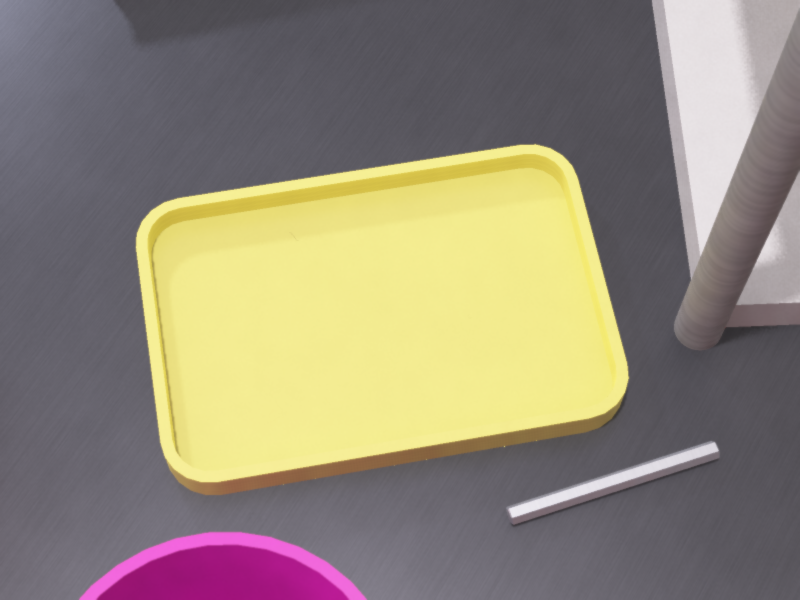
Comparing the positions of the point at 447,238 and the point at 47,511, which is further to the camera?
the point at 447,238

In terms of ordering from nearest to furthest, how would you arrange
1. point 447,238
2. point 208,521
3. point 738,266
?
point 738,266 < point 208,521 < point 447,238

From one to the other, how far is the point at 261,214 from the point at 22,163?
0.264ft

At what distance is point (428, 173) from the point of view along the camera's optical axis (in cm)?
49.2

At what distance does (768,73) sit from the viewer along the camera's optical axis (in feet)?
1.643

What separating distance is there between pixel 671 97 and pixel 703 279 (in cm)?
8.9

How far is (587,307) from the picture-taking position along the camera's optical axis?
18.87 inches

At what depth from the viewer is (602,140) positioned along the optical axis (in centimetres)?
50.8

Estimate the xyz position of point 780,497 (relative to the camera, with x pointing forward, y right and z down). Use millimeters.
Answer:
(457, 111, 58)

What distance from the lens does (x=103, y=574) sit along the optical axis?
446mm

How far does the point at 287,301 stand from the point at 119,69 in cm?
10.5

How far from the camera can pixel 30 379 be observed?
0.471 metres

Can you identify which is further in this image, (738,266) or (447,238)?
(447,238)

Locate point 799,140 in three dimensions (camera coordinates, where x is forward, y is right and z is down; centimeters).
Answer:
(36.6, 9.4, -3.7)

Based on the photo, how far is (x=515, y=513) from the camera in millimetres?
449

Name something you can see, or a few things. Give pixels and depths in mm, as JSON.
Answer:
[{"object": "tray", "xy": [376, 319], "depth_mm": 477}]

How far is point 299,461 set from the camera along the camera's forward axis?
448 mm
